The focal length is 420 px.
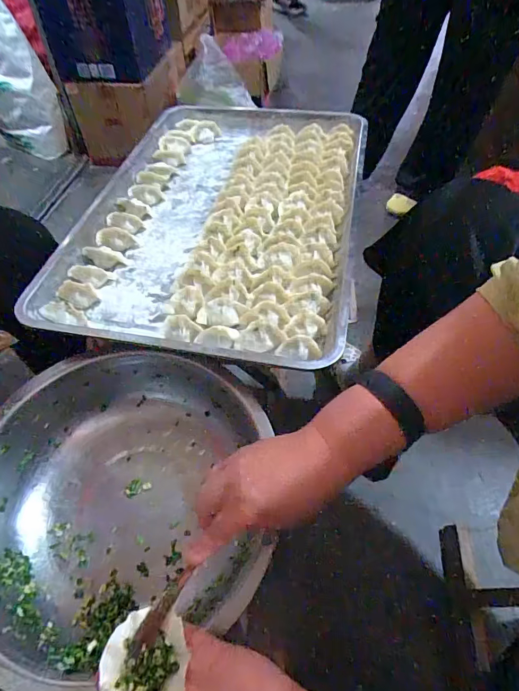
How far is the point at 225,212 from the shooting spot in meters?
0.65

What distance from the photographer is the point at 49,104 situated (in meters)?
1.57

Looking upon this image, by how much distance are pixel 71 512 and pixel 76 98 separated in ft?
4.50

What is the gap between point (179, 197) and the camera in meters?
0.72

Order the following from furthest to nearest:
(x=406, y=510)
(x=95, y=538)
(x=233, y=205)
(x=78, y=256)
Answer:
(x=406, y=510) → (x=233, y=205) → (x=78, y=256) → (x=95, y=538)

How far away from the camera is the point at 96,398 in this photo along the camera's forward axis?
0.55 meters

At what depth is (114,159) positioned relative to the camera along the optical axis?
1.61 metres

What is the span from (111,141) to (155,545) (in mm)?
1488

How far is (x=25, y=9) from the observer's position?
1360 millimetres

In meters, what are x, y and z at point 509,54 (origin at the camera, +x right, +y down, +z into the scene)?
(0.520, -0.607, 0.874)

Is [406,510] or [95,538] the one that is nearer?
[95,538]

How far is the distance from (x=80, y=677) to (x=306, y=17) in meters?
2.68

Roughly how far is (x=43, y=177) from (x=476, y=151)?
1.35 metres

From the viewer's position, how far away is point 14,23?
1422 millimetres

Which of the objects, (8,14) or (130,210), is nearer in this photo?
(130,210)

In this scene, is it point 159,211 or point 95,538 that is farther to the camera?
point 159,211

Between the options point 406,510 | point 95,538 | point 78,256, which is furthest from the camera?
point 406,510

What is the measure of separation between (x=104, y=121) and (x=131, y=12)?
0.33 metres

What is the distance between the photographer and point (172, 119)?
2.583 ft

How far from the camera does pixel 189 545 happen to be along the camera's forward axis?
1.628 ft

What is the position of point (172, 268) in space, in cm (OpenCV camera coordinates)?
(-12.6, -11.1, 61.1)

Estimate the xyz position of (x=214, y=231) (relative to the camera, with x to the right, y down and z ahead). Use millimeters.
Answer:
(-67, -169, 620)

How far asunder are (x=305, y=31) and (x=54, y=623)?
102.20 inches
